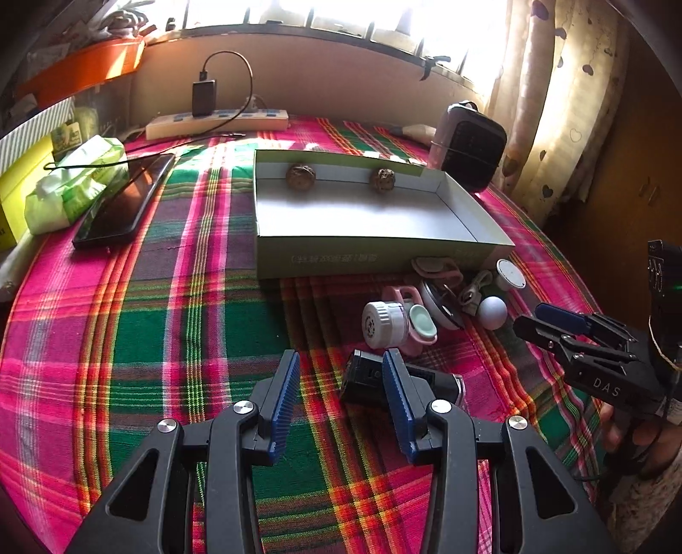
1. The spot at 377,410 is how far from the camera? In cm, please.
13.0 cm.
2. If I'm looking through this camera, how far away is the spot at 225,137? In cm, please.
32.9 cm.
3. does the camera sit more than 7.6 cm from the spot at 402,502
Yes.
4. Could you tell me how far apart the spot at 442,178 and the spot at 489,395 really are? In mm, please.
274 mm.
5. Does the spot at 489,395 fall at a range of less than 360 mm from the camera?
Yes.
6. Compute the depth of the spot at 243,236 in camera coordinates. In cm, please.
19.2 cm.
